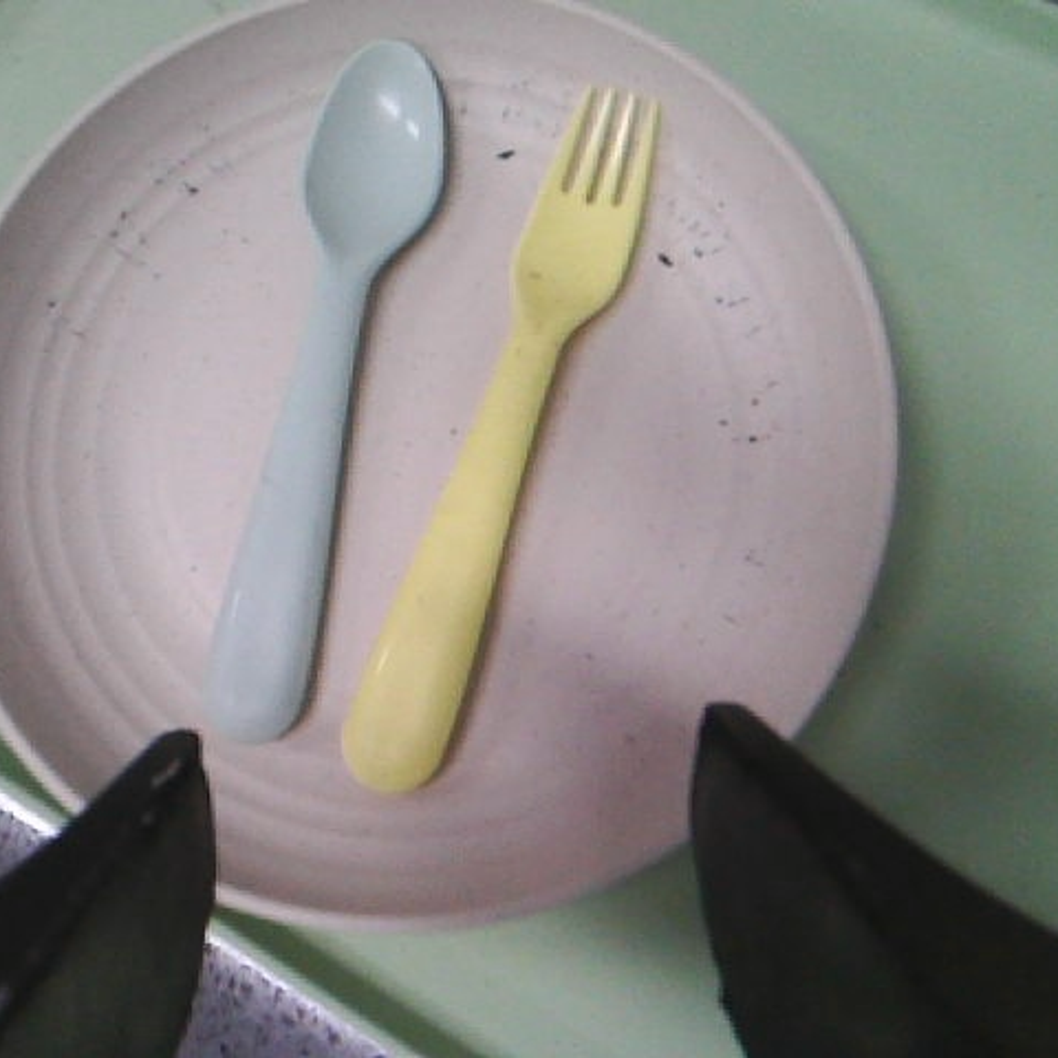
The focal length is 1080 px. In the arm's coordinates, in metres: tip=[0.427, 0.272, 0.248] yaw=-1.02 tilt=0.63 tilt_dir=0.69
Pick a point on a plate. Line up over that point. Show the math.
Plate: pixel (702, 527)
Where the gripper would land: (524, 796)
Error right in the picture ≈ 0.041 m
Error up in the picture ≈ 0.055 m
Picture right, in the arm's axes = (cos(yaw), sin(yaw)) = (cos(-1.02), sin(-1.02)) = (0.523, -0.852)
Picture up, in the arm's axes = (-sin(yaw), cos(yaw)) = (0.852, 0.523)
Move = error right × picture right + error up × picture up = 0.041 × (0.523, -0.852) + 0.055 × (0.852, 0.523) = (0.068, -0.006) m
Target = tip + move = (0.427, 0.272) + (0.068, -0.006) = (0.495, 0.266) m
Distance to move = √(0.068² + (-0.006)²) = 0.068 m
Lined up before the move (within 0.02 m)? 0.068 ≥ 0.02, so no
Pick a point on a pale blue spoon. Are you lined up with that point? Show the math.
Pale blue spoon: pixel (373, 177)
Where the gripper would land: (524, 796)
Error right in the picture ≈ -0.028 m
Error up in the picture ≈ 0.138 m
Picture right, in the arm's axes = (cos(yaw), sin(yaw)) = (cos(-1.02), sin(-1.02)) = (0.523, -0.852)
Picture up, in the arm's axes = (-sin(yaw), cos(yaw)) = (0.852, 0.523)
Move = error right × picture right + error up × picture up = -0.028 × (0.523, -0.852) + 0.138 × (0.852, 0.523) = (0.103, 0.096) m
Target = tip + move = (0.427, 0.272) + (0.103, 0.096) = (0.530, 0.368) m
Distance to move = √(0.103² + 0.096²) = 0.141 m
Lined up (within 0.02 m)? 0.141 ≥ 0.02, so no
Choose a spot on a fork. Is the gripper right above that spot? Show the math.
Fork: pixel (585, 221)
Where the gripper would land: (524, 796)
Error right in the picture ≈ 0.020 m
Error up in the picture ≈ 0.126 m
Picture right, in the arm's axes = (cos(yaw), sin(yaw)) = (cos(-1.02), sin(-1.02)) = (0.523, -0.852)
Picture up, in the arm's axes = (-sin(yaw), cos(yaw)) = (0.852, 0.523)
Move = error right × picture right + error up × picture up = 0.020 × (0.523, -0.852) + 0.126 × (0.852, 0.523) = (0.118, 0.049) m
Target = tip + move = (0.427, 0.272) + (0.118, 0.049) = (0.545, 0.321) m
Distance to move = √(0.118² + 0.049²) = 0.128 m
Lined up (within 0.02 m)? 0.128 ≥ 0.02, so no
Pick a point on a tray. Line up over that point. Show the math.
Tray: pixel (975, 133)
Where the gripper would land: (524, 796)
Error right in the picture ≈ 0.109 m
Error up in the picture ≈ 0.145 m
Picture right, in the arm's axes = (cos(yaw), sin(yaw)) = (cos(-1.02), sin(-1.02)) = (0.523, -0.852)
Picture up, in the arm's axes = (-sin(yaw), cos(yaw)) = (0.852, 0.523)
Move = error right × picture right + error up × picture up = 0.109 × (0.523, -0.852) + 0.145 × (0.852, 0.523) = (0.181, -0.017) m
Target = tip + move = (0.427, 0.272) + (0.181, -0.017) = (0.608, 0.255) m
Distance to move = √(0.181² + (-0.017)²) = 0.182 m
Lined up before the move (within 0.02 m)? 0.182 ≥ 0.02, so no
